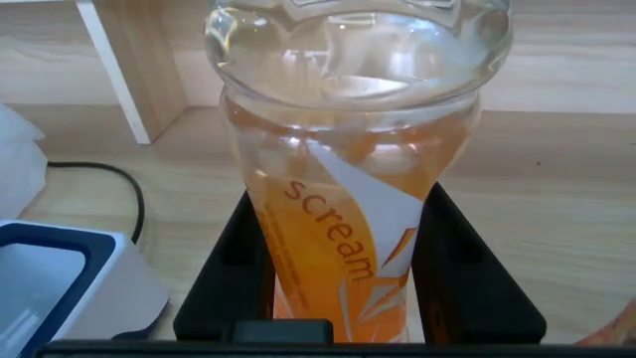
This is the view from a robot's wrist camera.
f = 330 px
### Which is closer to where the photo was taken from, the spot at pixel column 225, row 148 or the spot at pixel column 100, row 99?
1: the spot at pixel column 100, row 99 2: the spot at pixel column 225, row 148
2

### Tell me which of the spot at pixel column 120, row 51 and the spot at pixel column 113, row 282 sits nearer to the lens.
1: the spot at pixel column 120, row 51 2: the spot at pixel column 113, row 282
2

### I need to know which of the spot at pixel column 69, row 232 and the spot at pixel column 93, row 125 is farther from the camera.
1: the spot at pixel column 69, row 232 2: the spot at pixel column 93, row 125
2

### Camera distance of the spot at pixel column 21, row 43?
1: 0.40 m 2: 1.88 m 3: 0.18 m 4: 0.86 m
1

